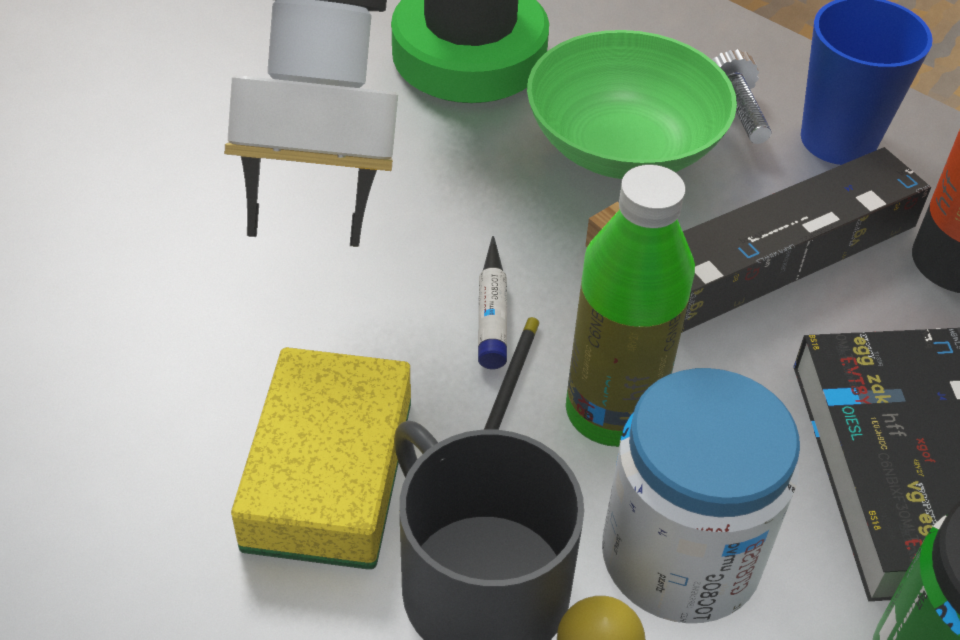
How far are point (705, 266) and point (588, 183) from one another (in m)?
0.131

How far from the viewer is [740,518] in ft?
1.880

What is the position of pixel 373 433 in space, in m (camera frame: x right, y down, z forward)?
(-0.056, 0.060, 0.670)

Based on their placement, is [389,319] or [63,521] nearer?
[63,521]

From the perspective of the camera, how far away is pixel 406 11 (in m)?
0.922

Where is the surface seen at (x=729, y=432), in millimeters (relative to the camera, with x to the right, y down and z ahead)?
(115, 52, 584)

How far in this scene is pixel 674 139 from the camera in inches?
34.77

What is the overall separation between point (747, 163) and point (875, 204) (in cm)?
10.7

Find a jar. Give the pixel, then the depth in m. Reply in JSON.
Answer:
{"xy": [699, 494], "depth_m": 0.562}

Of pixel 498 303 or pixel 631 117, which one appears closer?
pixel 498 303

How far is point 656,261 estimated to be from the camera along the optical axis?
61.5cm

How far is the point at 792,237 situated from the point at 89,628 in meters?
0.459

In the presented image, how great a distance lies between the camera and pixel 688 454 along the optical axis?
576 millimetres

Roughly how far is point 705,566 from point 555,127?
377 millimetres

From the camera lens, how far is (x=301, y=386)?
27.14 inches

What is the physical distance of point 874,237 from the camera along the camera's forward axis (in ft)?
2.684

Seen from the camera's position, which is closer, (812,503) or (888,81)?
(812,503)

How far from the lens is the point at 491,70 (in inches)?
34.88

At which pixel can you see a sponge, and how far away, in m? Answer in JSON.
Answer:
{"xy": [323, 459], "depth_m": 0.658}
